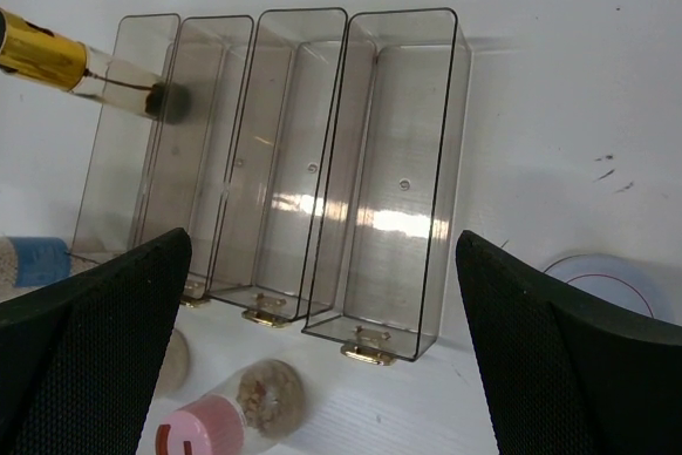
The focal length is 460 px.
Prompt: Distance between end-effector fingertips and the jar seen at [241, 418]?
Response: 22.3 centimeters

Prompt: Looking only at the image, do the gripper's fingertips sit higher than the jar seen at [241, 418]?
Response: yes

